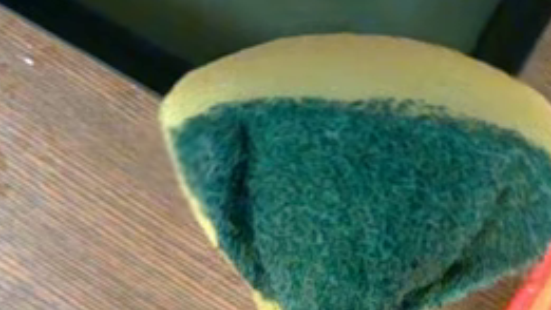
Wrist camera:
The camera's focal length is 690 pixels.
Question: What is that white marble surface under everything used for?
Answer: It isn't white marble; it's brown with a wood-like grain.

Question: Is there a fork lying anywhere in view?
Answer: No

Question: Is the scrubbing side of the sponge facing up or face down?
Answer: Facing up

Question: Quick one: the spot at (64, 60) or the spot at (317, 226), which is farther out from the camera?
Answer: The spot at (64, 60).

